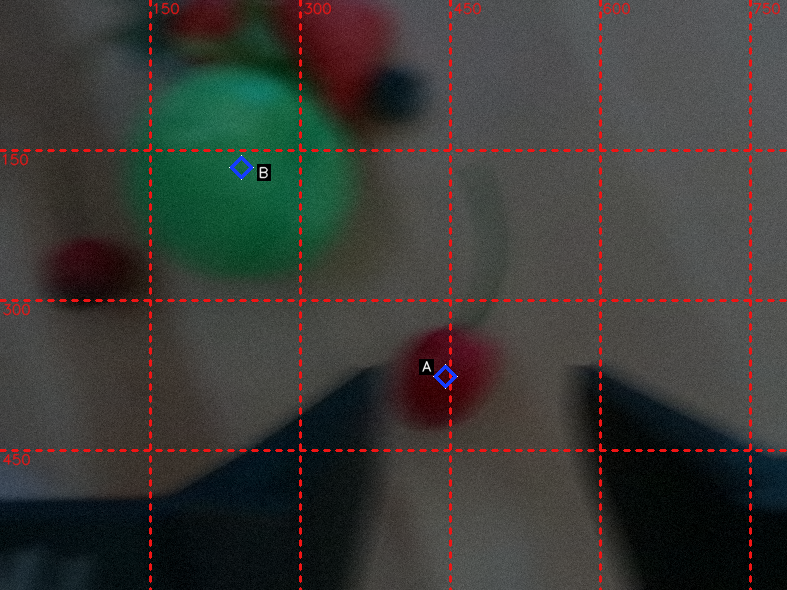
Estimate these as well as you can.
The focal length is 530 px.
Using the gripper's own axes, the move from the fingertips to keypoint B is 51 mm to the left, 42 mm up and 18 mm forward.
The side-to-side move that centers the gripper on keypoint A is 8 mm to the left.
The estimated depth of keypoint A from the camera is 122 mm.
